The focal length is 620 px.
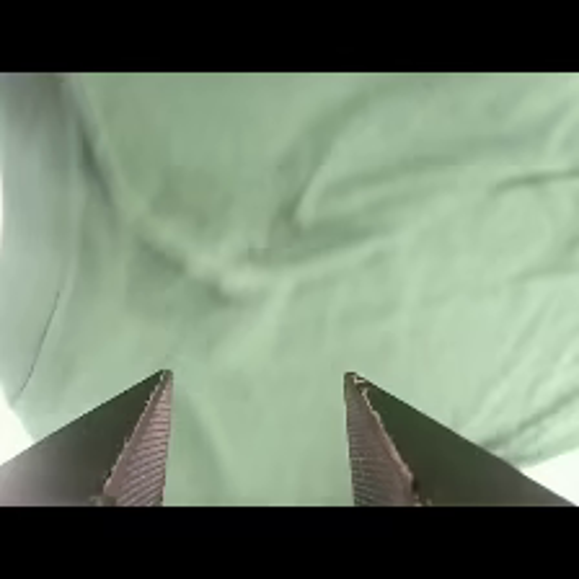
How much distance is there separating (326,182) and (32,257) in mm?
109

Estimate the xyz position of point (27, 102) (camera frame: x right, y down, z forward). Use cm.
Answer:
(-6.7, -5.4, 17.1)

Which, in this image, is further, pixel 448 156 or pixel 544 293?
pixel 544 293

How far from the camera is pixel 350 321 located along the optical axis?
28.0 centimetres

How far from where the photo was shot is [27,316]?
0.202 meters

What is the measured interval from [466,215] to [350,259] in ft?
0.210

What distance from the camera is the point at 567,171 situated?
0.997ft

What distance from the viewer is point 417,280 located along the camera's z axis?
11.38 inches

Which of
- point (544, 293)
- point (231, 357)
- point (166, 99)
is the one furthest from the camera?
point (544, 293)

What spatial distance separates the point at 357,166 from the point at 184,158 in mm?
72

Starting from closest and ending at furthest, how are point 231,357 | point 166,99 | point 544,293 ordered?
point 166,99
point 231,357
point 544,293

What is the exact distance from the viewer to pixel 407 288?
288 millimetres

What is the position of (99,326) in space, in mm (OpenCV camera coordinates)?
(-60, 10, 218)

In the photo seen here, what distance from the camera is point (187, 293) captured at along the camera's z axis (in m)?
0.229

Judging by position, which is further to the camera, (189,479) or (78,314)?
(189,479)

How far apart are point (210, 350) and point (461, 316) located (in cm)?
14.3

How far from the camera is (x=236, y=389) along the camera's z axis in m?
0.266

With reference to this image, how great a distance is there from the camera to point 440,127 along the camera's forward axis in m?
0.249

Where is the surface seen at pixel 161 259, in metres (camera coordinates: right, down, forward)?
(-0.038, -0.014, 0.216)

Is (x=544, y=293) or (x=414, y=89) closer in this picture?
(x=414, y=89)

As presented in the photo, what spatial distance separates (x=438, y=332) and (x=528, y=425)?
153 mm

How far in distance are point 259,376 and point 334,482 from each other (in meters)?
0.104

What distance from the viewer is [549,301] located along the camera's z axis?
355 millimetres
